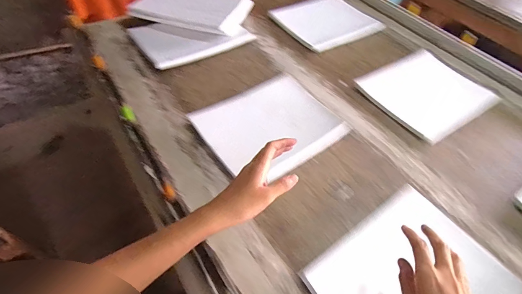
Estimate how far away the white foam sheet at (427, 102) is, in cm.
73.7
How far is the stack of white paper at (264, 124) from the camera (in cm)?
62.7
